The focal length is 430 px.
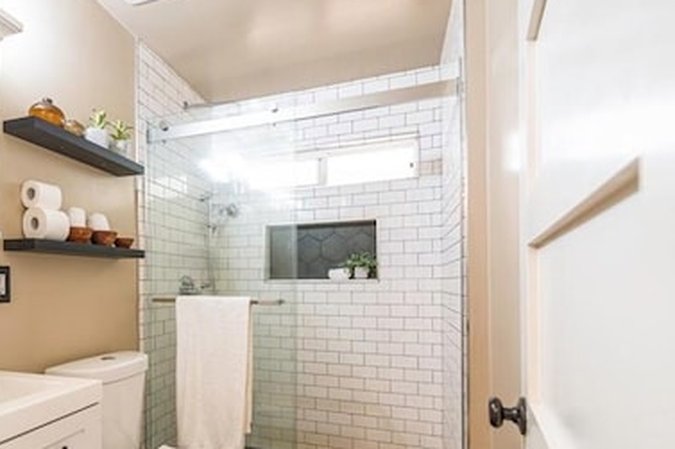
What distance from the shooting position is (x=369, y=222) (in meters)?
2.90

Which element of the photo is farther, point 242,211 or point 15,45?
point 242,211

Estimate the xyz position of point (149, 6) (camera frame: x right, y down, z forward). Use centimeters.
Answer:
(-88, -100, 202)

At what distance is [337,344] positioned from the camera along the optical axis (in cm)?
275

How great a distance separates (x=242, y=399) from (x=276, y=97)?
1.98 m

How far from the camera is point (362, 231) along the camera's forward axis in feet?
9.59

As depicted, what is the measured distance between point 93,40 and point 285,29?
3.02ft

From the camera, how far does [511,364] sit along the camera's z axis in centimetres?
144

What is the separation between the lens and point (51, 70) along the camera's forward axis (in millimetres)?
1616

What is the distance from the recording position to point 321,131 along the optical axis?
9.74 feet

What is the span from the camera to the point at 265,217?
232 centimetres

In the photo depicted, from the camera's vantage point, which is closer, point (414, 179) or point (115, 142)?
point (115, 142)

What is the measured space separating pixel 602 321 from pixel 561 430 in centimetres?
24

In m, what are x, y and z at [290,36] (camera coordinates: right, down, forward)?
(-0.27, -0.94, 2.38)

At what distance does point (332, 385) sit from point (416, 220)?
45.0 inches

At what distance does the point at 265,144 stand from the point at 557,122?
1820 mm

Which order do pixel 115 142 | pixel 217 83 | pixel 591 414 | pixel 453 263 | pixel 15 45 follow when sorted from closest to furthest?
pixel 591 414, pixel 15 45, pixel 115 142, pixel 453 263, pixel 217 83

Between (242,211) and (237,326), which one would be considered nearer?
(237,326)

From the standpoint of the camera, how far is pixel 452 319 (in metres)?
2.27

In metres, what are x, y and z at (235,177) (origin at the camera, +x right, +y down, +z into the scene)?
(-0.57, -0.24, 2.34)

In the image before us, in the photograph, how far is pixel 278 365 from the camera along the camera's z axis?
2.11m

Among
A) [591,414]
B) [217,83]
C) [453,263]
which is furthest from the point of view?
[217,83]

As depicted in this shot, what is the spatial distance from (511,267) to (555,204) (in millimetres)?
917
